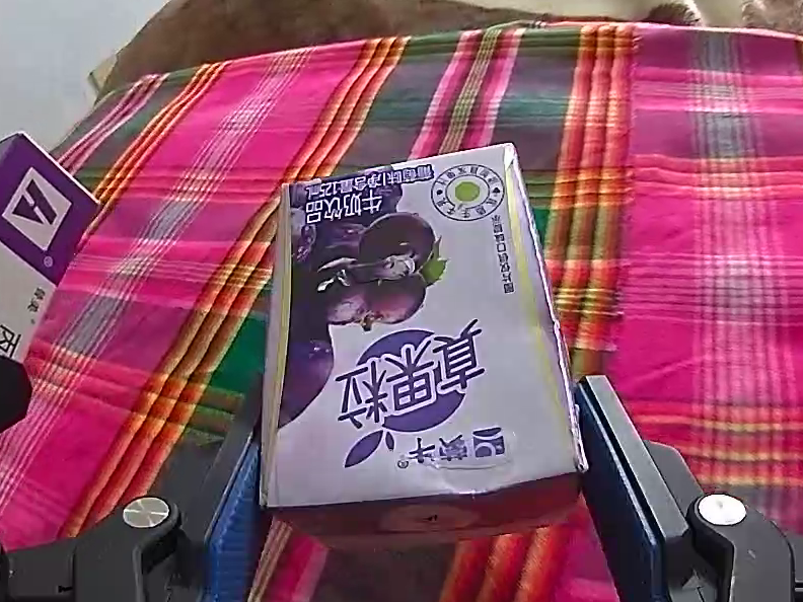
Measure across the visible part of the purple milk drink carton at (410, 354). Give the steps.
Real span ≈ 4.9 cm
Opposite edges: (265, 381), (556, 328)
Span in the image = √((556 − 265)² + (381 − 328)²) = 296 px
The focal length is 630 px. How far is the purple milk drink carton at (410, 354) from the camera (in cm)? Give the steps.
Depth = focal length × real span / span in the image = 630 × 4.9 / 296 = 10.4 cm
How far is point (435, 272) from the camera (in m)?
0.11
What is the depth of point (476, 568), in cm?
15.5
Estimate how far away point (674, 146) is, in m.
0.26
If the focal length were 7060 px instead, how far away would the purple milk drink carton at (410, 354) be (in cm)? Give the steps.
Depth = focal length × real span / span in the image = 7060 × 4.9 / 296 = 116.9 cm
